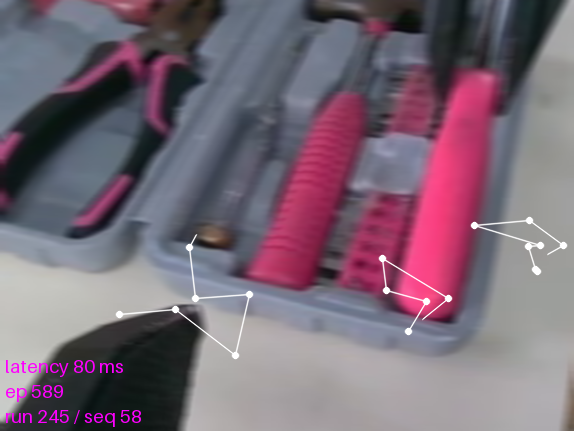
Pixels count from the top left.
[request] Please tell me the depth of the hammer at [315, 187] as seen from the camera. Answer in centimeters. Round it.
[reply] approximately 25 centimetres
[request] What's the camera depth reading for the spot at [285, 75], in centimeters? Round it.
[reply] approximately 29 centimetres
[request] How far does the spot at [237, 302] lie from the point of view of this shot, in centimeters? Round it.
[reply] approximately 22 centimetres
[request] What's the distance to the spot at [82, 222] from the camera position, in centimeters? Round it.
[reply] approximately 24 centimetres
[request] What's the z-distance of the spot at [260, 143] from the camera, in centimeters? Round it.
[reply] approximately 27 centimetres
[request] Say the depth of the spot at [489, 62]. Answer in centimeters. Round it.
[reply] approximately 23 centimetres
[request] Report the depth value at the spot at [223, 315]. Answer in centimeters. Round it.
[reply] approximately 23 centimetres
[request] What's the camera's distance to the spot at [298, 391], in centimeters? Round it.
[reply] approximately 21 centimetres
